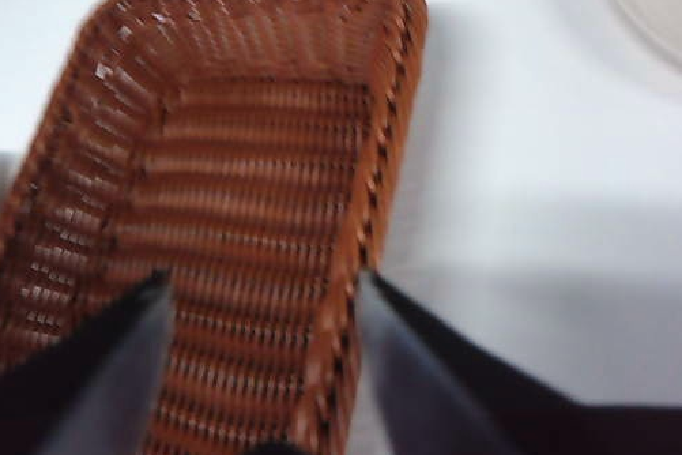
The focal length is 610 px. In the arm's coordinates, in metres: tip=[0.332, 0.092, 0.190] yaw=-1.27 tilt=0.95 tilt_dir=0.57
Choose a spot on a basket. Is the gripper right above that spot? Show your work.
Basket: at (229, 210)
Spot straight below the gripper: (392, 407)
Offset right in the picture ≈ -0.076 m
Offset up in the picture ≈ 0.101 m
Picture right, in the arm's axes = (cos(yaw), sin(yaw)) = (cos(-1.27), sin(-1.27)) = (0.296, -0.955)
Picture up, in the arm's axes = (-sin(yaw), cos(yaw)) = (0.955, 0.296)
Move = offset right * picture right + offset up * picture up = -0.076 * (0.296, -0.955) + 0.101 * (0.955, 0.296) = (0.074, 0.102) m
Goal = tip + move = (0.332, 0.092) + (0.074, 0.102) = (0.406, 0.194) m
Length of the move = sqrt(0.074^2 + 0.102^2) = 0.126 m
Lined up (within 0.02 m)? 0.126 >= 0.02, so no
